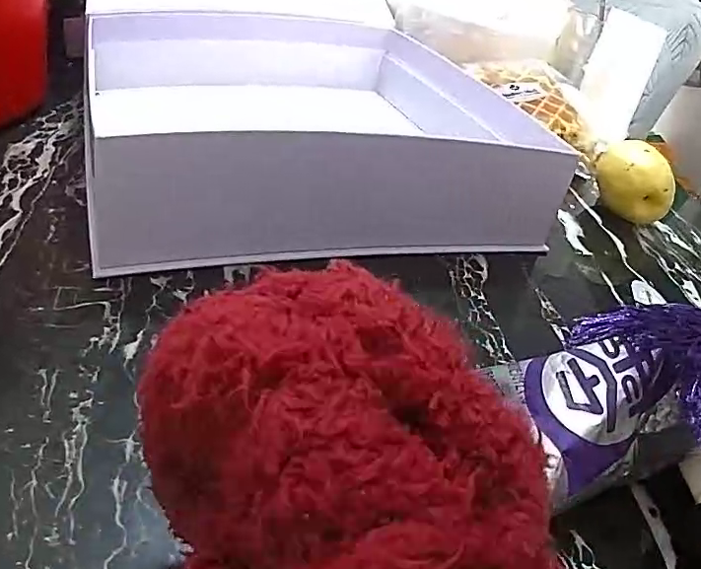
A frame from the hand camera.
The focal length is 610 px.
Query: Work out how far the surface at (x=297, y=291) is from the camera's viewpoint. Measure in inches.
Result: 3.9 in.
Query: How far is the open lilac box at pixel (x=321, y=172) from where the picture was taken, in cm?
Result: 23.8 cm.
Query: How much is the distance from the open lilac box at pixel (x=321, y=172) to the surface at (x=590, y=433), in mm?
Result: 141 mm.
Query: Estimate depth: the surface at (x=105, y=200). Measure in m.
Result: 0.208 m.
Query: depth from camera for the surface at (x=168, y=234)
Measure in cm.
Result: 22.7 cm.
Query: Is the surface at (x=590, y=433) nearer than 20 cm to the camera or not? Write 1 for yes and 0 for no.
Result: 1
